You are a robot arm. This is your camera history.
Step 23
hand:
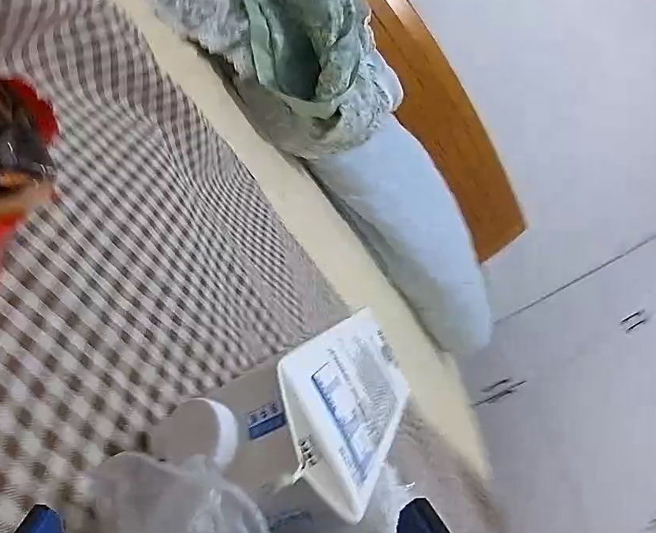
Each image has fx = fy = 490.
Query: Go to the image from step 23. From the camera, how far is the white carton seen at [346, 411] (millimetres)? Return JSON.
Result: {"result_mm": 199}
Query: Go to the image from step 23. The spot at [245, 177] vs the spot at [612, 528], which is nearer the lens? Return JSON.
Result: {"result": "spot at [245, 177]"}
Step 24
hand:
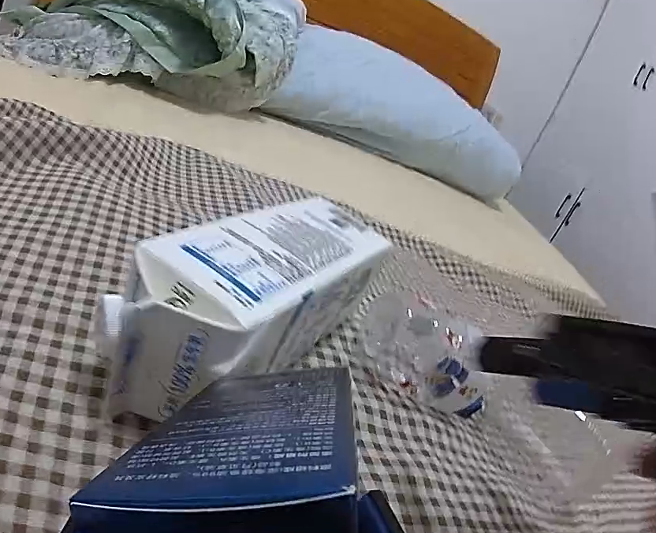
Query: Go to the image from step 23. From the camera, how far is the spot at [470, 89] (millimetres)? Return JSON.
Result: {"result_mm": 1837}
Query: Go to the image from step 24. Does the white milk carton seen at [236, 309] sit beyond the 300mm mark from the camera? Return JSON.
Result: {"result": false}
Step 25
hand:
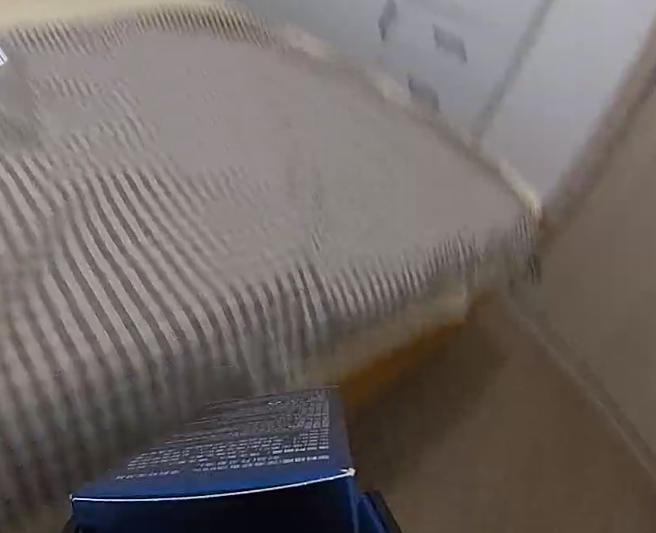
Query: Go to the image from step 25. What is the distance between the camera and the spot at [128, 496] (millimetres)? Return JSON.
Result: {"result_mm": 83}
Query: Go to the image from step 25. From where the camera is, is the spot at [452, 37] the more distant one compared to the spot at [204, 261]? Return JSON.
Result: {"result": true}
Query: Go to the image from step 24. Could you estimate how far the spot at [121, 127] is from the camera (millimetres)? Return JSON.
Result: {"result_mm": 615}
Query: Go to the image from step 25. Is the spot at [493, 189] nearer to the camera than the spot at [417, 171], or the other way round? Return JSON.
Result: {"result": "spot at [417, 171]"}
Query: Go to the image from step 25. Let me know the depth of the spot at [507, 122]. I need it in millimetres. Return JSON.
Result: {"result_mm": 1396}
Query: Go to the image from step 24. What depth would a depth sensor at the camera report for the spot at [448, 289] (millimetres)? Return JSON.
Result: {"result_mm": 620}
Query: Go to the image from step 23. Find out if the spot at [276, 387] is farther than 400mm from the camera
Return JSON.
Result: {"result": false}
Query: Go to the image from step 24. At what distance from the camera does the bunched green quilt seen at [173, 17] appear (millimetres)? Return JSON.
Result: {"result_mm": 829}
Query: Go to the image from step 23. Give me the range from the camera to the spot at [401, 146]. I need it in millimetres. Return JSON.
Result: {"result_mm": 1271}
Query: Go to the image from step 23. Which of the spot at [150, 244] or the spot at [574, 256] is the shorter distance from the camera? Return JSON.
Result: {"result": "spot at [150, 244]"}
